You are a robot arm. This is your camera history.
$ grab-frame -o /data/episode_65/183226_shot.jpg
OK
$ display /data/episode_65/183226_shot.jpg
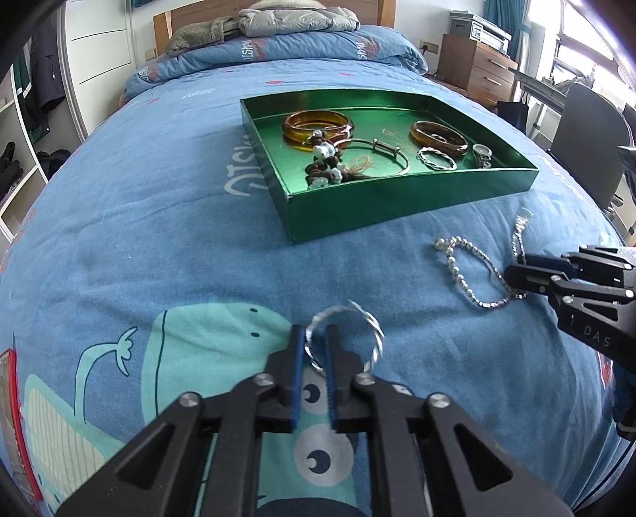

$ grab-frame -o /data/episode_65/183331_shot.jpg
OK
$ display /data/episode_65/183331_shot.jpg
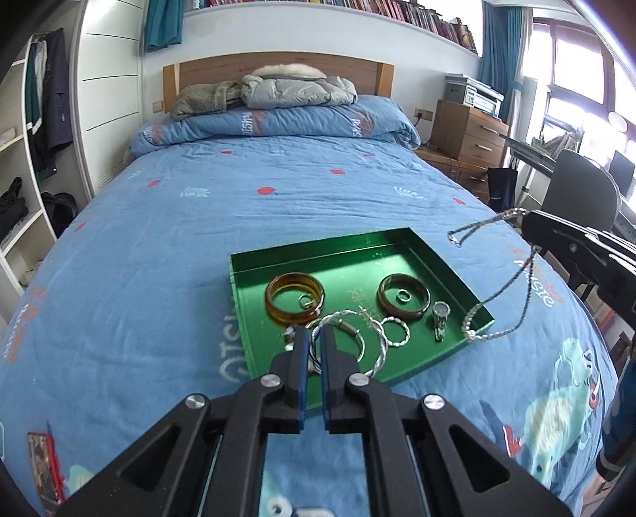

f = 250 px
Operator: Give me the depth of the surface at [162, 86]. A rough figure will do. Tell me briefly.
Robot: Somewhere near 1088 mm.
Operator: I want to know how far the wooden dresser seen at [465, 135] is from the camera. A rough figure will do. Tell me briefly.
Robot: Roughly 1272 mm from the viewpoint.
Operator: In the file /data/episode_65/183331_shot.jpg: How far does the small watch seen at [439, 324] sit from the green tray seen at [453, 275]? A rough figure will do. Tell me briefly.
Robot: My estimate is 89 mm.
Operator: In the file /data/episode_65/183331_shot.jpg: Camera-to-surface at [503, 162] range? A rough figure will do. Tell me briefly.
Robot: The surface at [503, 162] sits about 1418 mm away.
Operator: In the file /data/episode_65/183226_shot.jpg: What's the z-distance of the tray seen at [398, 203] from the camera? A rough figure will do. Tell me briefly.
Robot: 144 mm or so.
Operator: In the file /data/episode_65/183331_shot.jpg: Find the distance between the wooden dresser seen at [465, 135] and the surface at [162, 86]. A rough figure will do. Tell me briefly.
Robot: That's roughly 2146 mm.
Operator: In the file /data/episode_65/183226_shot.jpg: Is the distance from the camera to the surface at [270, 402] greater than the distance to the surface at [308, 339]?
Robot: no
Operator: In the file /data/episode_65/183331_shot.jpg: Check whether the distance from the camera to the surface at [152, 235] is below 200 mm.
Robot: no
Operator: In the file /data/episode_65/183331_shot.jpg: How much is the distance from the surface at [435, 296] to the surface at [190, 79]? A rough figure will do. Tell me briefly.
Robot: About 1777 mm apart.
